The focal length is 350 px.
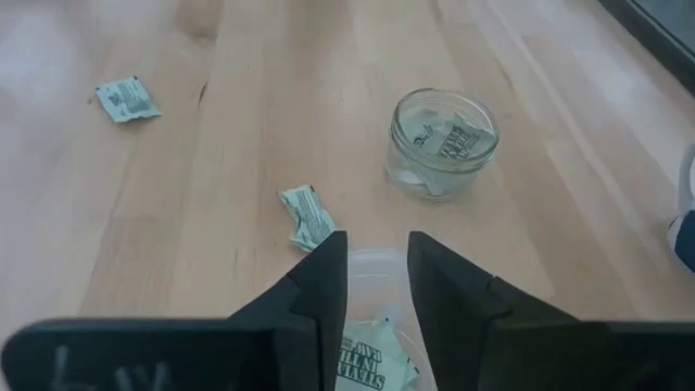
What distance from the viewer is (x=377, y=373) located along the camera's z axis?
0.179 metres

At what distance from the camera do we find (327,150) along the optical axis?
0.916 ft

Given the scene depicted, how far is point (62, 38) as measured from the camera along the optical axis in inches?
13.20

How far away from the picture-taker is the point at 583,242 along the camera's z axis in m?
0.249

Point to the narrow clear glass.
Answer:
[442, 141]

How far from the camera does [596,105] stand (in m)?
0.341

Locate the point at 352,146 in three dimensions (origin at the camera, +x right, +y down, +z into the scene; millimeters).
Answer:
(3, -40, 285)

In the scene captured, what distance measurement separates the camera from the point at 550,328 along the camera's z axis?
0.045 m

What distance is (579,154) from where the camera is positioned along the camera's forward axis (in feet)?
0.983

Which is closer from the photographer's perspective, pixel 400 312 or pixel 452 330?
pixel 452 330

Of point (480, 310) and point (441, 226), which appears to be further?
point (441, 226)

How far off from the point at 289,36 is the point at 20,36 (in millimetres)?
251

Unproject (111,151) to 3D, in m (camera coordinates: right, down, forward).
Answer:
(-0.177, -0.033, 0.262)

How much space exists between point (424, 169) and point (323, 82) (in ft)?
0.488

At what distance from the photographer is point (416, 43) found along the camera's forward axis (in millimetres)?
378

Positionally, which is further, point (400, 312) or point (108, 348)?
point (400, 312)

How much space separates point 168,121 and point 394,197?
191 millimetres

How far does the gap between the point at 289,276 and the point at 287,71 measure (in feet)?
0.969
